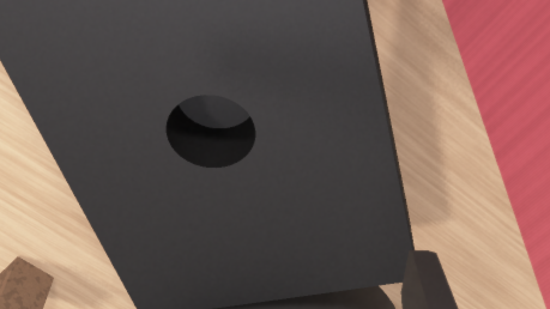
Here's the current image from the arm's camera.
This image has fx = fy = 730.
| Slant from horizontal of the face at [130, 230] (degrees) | 0° |
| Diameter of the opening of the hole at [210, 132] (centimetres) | 2.4 cm |
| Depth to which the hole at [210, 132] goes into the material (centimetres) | 1.9 cm |
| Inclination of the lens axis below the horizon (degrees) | 52° |
